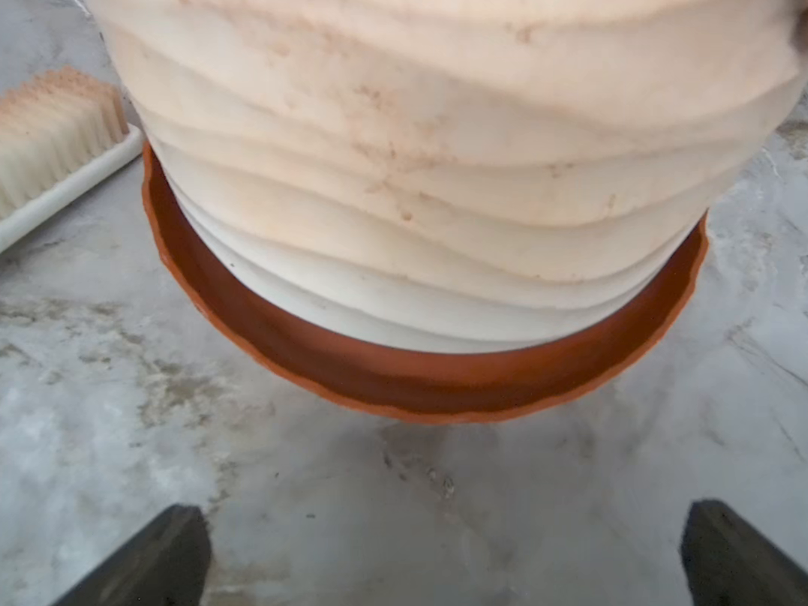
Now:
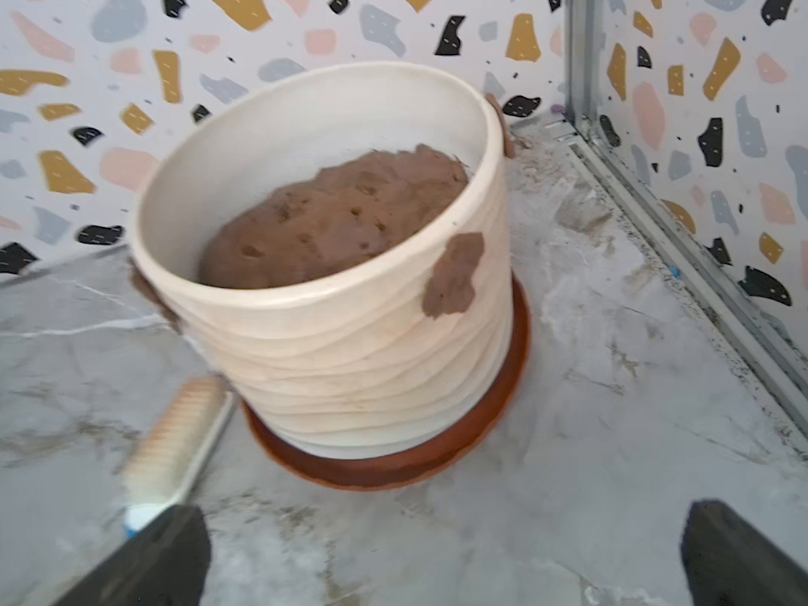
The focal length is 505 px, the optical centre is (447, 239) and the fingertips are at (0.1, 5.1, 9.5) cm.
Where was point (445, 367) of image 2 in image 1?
[641, 211]
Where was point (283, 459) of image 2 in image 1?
[185, 274]
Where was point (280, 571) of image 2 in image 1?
[113, 483]
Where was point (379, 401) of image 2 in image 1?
[458, 220]
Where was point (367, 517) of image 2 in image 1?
[316, 443]
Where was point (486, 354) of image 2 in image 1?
[673, 240]
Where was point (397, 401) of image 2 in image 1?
[492, 241]
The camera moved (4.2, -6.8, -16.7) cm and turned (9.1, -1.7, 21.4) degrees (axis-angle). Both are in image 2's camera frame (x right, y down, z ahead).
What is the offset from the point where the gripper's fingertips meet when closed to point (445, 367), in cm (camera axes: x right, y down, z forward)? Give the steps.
Same point in image 1: (641, 211)
Lens distortion: small
With the camera's turn undone = (641, 211) rotated by (-9.1, 1.7, -21.4) degrees = (648, 218)
Disparity in x = 648 - 445 = 203 px
Pixels from centre = 648 - 447 = 201 px
Depth = (focal length * move right - pixels from centre * move ahead) / disparity = (505 * 4.2 - 201 * (-16.7)) / 203 = (2121 - (-3356.7)) / 203 = 5477.7 / 203 = 27.0 cm
Right of the camera ~ -0.1 cm
Down from the camera ~ 6.4 cm
From the fingertips = (right, down, depth) - fingertips = (-0.1, 6.4, 27.0) - (0.1, 5.1, 9.5) = (-0.2, 1.3, 17.5) cm
Is that point where the fingertips would close? no
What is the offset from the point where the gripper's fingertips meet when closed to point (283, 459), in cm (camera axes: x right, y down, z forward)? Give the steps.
Same point in image 1: (185, 274)
Lens distortion: small
With the camera's turn undone = (185, 274) rotated by (-9.1, 1.7, -21.4) degrees = (240, 447)
Disparity in x = 240 - 283 = -43 px
Pixels from centre = 240 - 447 = -207 px
Depth = (focal length * move right - pixels from centre * move ahead) / disparity = (505 * 4.2 - (-207) * (-16.7)) / (-43) = (2121 - 3456.9) / (-43) = -1335.9 / (-43) = 31.1 cm
Right of the camera ~ -10.2 cm
Down from the camera ~ 12.7 cm
From the fingertips = (right, down, depth) - fingertips = (-10.2, 12.7, 31.1) - (0.1, 5.1, 9.5) = (-10.3, 7.6, 21.6) cm
Is that point where the fingertips would close? no
